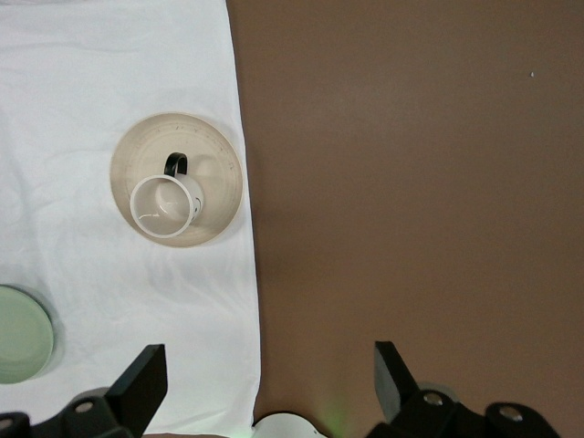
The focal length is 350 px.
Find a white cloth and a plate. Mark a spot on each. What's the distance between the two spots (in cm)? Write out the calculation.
White cloth: pixel (89, 67), depth ≈ 57.4 cm
Plate: pixel (162, 134), depth ≈ 58.8 cm
Gap across the image ≈ 15.8 cm
Depth gap = 58.8 - 57.4 = 1.4 cm
Distance = √(gap across the image² + depth gap²) = √(15.8² + 1.4²) = 15.9 cm
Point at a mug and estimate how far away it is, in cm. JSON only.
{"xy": [167, 201], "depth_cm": 60.7}
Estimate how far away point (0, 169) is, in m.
0.61
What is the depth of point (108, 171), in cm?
60.8
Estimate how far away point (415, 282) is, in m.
0.64
